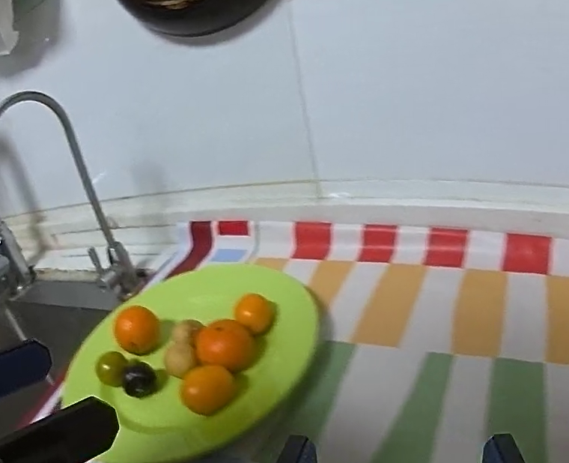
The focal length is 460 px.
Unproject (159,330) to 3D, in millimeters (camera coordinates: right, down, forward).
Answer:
(-109, 80, 381)

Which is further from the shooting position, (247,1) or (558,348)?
(247,1)

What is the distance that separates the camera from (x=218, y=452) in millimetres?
271

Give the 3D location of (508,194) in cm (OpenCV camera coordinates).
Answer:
(19.9, -3.9, 38.2)

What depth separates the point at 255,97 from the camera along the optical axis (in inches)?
17.61

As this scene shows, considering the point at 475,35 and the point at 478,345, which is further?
the point at 475,35

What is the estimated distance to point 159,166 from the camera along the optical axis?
1.784 feet

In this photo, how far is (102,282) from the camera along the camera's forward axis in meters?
0.483

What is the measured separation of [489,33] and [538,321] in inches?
9.29

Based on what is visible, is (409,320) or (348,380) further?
(409,320)

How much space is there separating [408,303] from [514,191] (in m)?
0.146

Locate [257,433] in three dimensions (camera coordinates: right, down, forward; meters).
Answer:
(-0.021, 0.127, 0.277)

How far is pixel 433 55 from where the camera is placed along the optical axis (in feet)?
1.168

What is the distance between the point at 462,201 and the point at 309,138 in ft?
0.519

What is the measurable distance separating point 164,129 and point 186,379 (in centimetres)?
31.4

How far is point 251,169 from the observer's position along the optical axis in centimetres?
49.3

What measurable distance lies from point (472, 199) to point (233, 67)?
26.6cm

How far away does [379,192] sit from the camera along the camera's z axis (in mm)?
441

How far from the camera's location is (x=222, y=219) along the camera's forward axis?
1.691ft

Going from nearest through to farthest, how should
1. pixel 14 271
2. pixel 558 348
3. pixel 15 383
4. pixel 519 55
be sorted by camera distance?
pixel 15 383 < pixel 558 348 < pixel 519 55 < pixel 14 271

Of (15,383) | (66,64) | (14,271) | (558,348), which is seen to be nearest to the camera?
(15,383)

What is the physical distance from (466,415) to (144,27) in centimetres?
47.6

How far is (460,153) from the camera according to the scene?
38.8 centimetres
